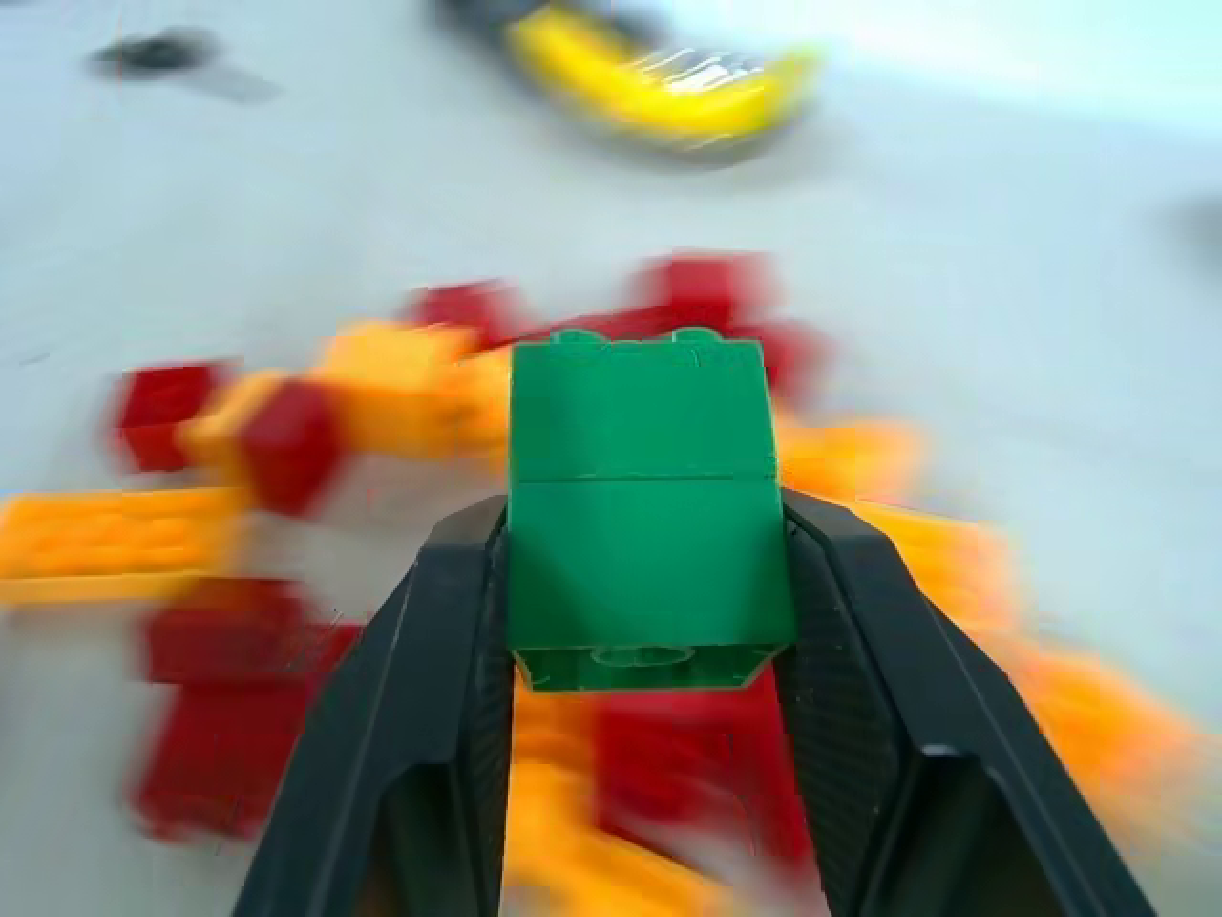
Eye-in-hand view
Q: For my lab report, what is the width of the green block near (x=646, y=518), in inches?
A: Around 1.3 in, I'd say.
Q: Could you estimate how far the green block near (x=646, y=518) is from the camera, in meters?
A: Around 0.088 m.
